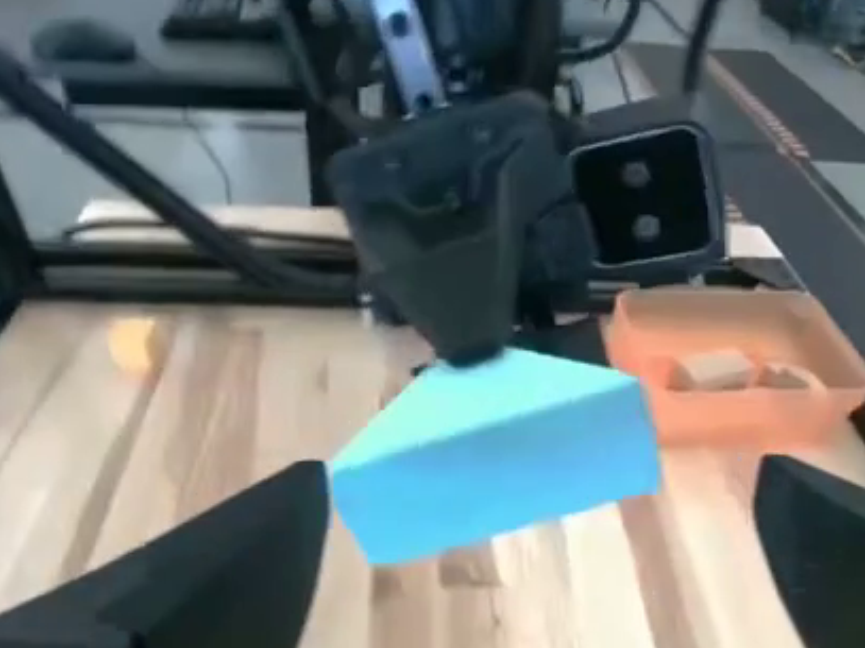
**From the tips of the fingers, how far is it to the light blue block?**
0.012 meters

